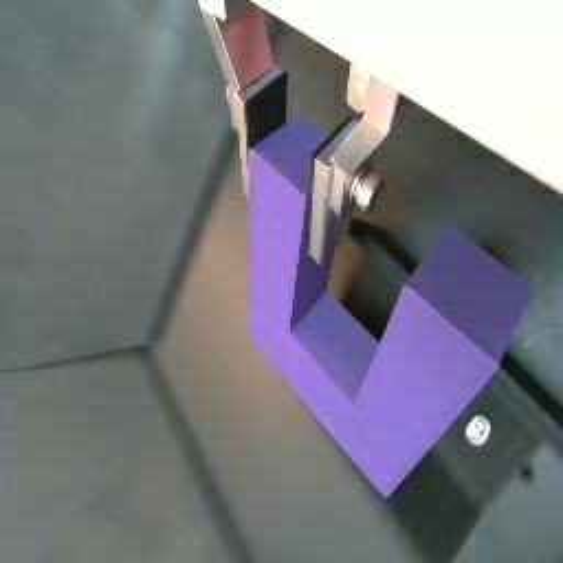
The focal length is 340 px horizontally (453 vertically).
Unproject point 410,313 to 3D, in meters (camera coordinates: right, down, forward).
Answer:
(0.042, 0.008, 0.107)

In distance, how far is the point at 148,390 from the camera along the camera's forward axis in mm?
357

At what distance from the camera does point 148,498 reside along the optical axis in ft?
1.021

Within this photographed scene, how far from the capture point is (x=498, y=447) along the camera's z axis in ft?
0.585

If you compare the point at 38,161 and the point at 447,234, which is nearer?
the point at 447,234

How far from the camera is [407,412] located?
5.09 inches

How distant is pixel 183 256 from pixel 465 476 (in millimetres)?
268

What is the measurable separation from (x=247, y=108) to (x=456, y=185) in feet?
0.437

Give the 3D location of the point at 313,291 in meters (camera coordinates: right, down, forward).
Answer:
(0.019, 0.004, 0.175)

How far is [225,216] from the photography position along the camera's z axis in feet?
1.007

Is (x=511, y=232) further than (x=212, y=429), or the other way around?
(x=212, y=429)

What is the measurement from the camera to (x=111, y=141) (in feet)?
0.970

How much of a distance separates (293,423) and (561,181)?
0.227 meters

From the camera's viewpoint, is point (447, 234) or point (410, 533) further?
point (410, 533)

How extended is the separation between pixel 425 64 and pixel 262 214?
0.091 m

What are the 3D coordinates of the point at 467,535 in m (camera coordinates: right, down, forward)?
(0.100, 0.100, 0.177)

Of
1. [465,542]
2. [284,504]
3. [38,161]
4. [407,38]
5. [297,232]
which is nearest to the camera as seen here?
[407,38]

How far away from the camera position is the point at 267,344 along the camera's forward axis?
0.202m

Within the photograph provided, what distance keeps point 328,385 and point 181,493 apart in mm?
211

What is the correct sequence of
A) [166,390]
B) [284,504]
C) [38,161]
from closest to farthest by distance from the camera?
[284,504] < [38,161] < [166,390]

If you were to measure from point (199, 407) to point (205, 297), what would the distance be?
0.261 feet

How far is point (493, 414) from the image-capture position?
180mm

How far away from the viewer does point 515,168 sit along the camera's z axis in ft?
0.589
